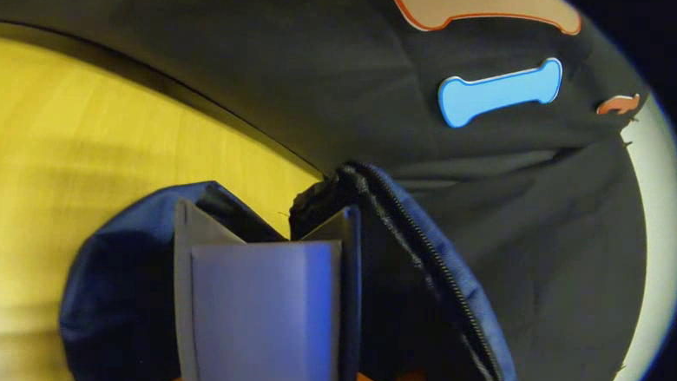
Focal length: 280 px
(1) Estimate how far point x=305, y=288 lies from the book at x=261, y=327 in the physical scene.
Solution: 1.6 centimeters.
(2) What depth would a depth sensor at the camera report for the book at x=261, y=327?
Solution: 5.7 centimeters.
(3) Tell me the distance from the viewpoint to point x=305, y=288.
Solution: 6.2 centimeters.
